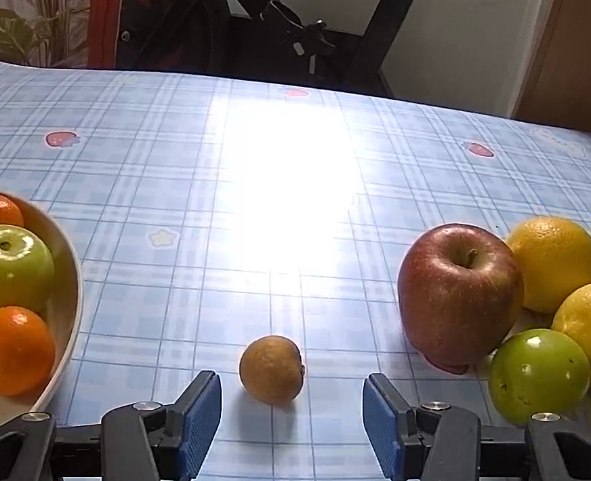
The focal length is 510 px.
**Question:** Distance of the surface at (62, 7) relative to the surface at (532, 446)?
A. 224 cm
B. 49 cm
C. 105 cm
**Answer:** C.

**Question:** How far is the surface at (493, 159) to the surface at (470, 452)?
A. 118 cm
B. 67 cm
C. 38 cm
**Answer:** C.

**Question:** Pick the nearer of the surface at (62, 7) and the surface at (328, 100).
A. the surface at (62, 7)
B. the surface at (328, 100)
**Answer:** B.

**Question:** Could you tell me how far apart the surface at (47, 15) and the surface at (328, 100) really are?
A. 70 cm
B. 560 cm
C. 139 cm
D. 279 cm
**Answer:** A.

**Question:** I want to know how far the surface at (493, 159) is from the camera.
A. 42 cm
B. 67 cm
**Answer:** A.

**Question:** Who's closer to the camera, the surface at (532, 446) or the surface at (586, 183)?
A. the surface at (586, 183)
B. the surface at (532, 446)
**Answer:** B.

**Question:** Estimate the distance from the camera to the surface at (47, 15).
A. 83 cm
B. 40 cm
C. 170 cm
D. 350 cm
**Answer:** A.

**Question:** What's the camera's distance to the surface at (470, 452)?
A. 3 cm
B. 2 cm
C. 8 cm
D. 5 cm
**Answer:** C.

